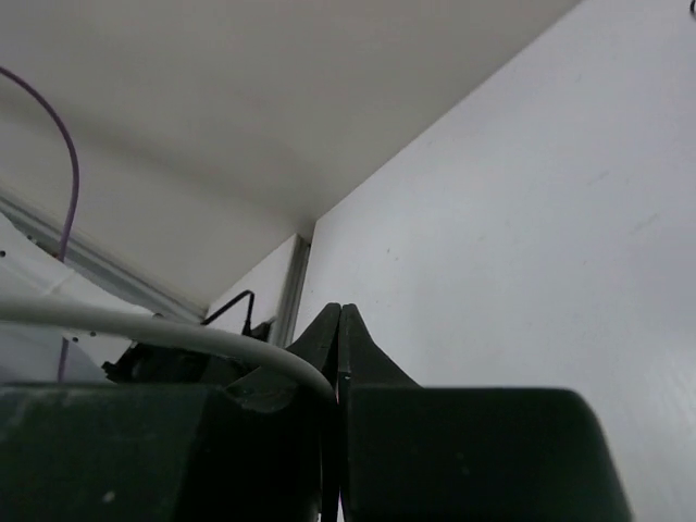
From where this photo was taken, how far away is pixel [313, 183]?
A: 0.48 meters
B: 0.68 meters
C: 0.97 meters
B: 0.68 meters
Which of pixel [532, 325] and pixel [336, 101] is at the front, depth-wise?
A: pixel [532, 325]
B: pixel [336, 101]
A: pixel [532, 325]
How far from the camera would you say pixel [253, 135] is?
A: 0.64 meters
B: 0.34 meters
A: 0.64 meters
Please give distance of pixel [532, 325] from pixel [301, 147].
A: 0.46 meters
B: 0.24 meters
A: 0.46 meters
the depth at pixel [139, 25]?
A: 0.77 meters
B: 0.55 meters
B: 0.55 meters
